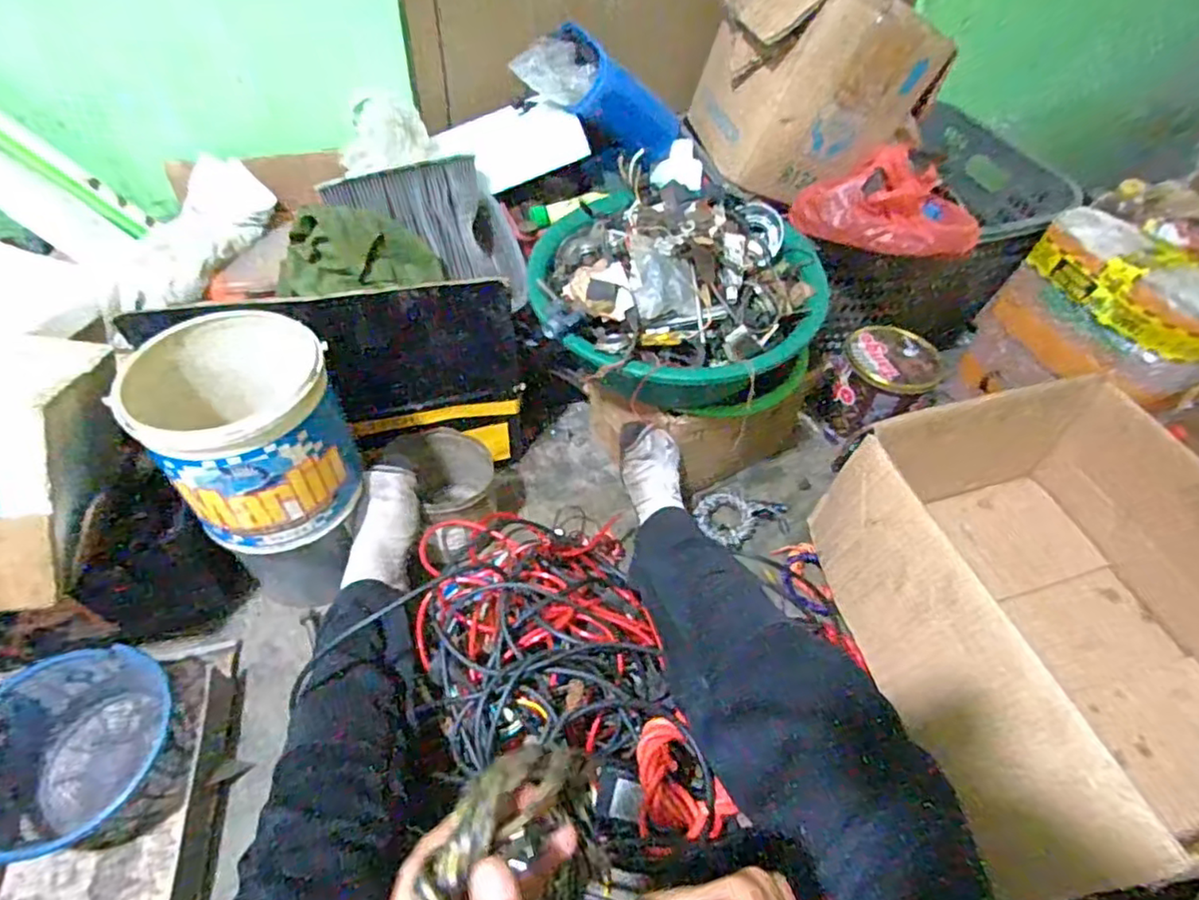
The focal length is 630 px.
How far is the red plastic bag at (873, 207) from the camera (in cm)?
81.4
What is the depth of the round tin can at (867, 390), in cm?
102.0
